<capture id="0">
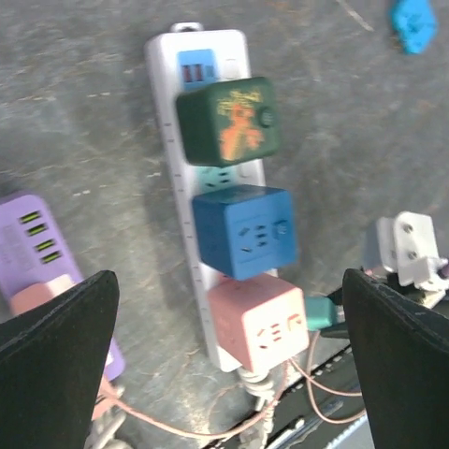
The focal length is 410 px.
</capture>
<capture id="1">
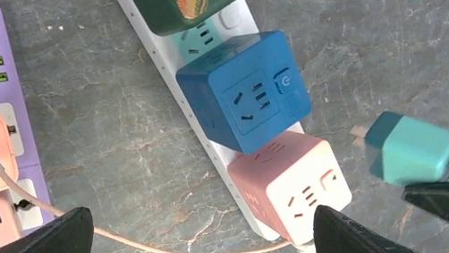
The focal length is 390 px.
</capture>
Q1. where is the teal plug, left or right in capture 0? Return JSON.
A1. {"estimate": "right"}

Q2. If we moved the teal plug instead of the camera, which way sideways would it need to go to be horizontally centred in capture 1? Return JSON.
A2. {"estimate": "left"}

